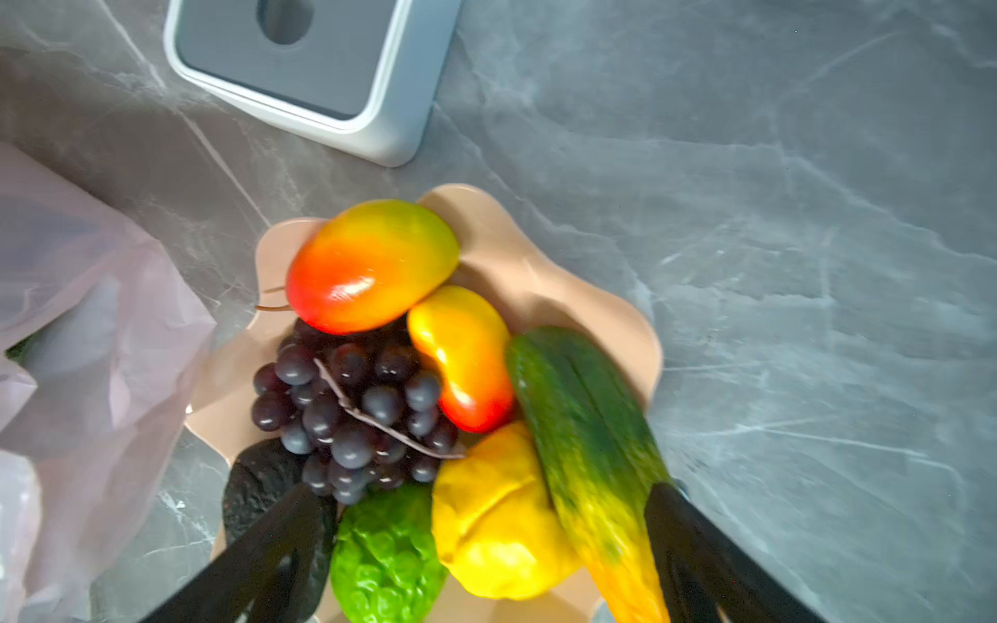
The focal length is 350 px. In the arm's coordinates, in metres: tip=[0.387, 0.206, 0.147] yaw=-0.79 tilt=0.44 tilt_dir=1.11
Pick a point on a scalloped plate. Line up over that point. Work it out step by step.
Scalloped plate: at (535, 293)
Where the gripper would land: (514, 403)
Offset right in the picture: about 0.009 m
Offset up in the picture: about 0.052 m
Picture right, in the arm's axes = (cos(yaw), sin(yaw)) = (cos(-0.79), sin(-0.79)) = (0.704, -0.710)
Picture up, in the arm's axes = (-sin(yaw), cos(yaw)) = (0.710, 0.704)
Move = offset right * picture right + offset up * picture up = 0.009 * (0.704, -0.710) + 0.052 * (0.710, 0.704) = (0.043, 0.030) m
Goal = tip + move = (0.387, 0.206) + (0.043, 0.030) = (0.430, 0.236) m
Distance to move = sqrt(0.043^2 + 0.030^2) = 0.052 m
Lined up to begin with (within 0.02 m)? 0.052 >= 0.02, so no
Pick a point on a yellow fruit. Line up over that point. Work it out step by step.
Yellow fruit: at (503, 548)
Where the gripper would land: (514, 403)
Offset right in the picture: about -0.001 m
Offset up in the picture: about -0.048 m
Picture right, in the arm's axes = (cos(yaw), sin(yaw)) = (cos(-0.79), sin(-0.79)) = (0.704, -0.710)
Picture up, in the arm's axes = (-sin(yaw), cos(yaw)) = (0.710, 0.704)
Move = offset right * picture right + offset up * picture up = -0.001 * (0.704, -0.710) + (-0.048) * (0.710, 0.704) = (-0.035, -0.033) m
Goal = tip + move = (0.387, 0.206) + (-0.035, -0.033) = (0.352, 0.173) m
Distance to move = sqrt((-0.035)^2 + (-0.033)^2) = 0.048 m
Lined up to begin with (within 0.02 m)? 0.048 >= 0.02, so no
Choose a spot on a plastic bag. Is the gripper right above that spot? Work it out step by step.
Plastic bag: at (81, 362)
Where the gripper would land: (514, 403)
Offset right in the picture: about -0.348 m
Offset up in the picture: about -0.004 m
Picture right, in the arm's axes = (cos(yaw), sin(yaw)) = (cos(-0.79), sin(-0.79)) = (0.704, -0.710)
Picture up, in the arm's axes = (-sin(yaw), cos(yaw)) = (0.710, 0.704)
Move = offset right * picture right + offset up * picture up = -0.348 * (0.704, -0.710) + (-0.004) * (0.710, 0.704) = (-0.248, 0.244) m
Goal = tip + move = (0.387, 0.206) + (-0.248, 0.244) = (0.139, 0.450) m
Distance to move = sqrt((-0.248)^2 + 0.244^2) = 0.348 m
Lined up (within 0.02 m)? 0.348 >= 0.02, so no
